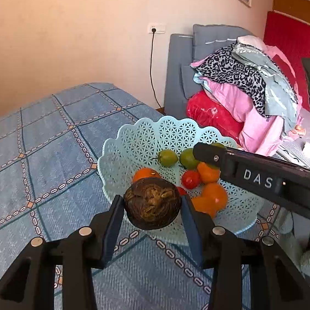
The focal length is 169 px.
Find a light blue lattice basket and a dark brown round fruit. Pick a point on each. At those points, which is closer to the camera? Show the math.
Light blue lattice basket: pixel (148, 141), depth ≈ 27.4 cm
Dark brown round fruit: pixel (152, 208), depth ≈ 10.1 cm
Depths: 10.1 < 27.4
Closer: dark brown round fruit
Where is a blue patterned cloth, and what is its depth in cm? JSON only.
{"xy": [30, 167], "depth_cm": 25.2}
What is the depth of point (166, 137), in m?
0.285
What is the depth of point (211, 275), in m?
0.146
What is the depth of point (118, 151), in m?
0.229
